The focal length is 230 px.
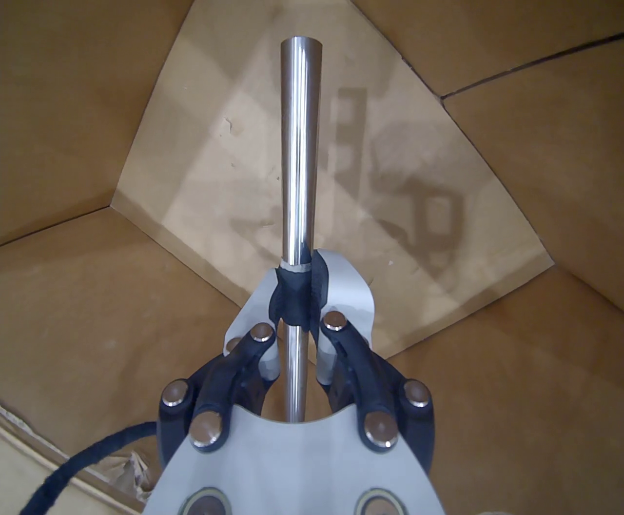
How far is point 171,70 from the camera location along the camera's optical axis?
5.98 inches

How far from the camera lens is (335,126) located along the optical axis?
14.8cm

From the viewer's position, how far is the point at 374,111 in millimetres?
139

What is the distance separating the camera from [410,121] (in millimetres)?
137

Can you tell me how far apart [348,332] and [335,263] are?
0.035m

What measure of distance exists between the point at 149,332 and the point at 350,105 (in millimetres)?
208

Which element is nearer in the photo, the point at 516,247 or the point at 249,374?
the point at 249,374

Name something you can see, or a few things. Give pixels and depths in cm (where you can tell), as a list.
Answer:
- black cable (72, 464)
- polished steel rod (299, 146): 9.7 cm
- box (146, 121): 17.1 cm

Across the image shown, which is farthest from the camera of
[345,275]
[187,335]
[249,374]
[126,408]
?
[187,335]

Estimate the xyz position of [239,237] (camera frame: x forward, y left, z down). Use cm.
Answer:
(20.3, 5.0, -1.8)

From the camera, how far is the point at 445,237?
16.7 centimetres

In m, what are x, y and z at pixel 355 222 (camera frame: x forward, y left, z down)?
(0.175, -0.043, -0.027)

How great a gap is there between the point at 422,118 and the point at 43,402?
265 mm

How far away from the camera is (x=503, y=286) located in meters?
0.174

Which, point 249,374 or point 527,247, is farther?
point 527,247

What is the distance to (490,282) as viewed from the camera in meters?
0.174

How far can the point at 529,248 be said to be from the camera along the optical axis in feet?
0.519

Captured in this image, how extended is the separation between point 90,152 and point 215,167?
3.25 inches
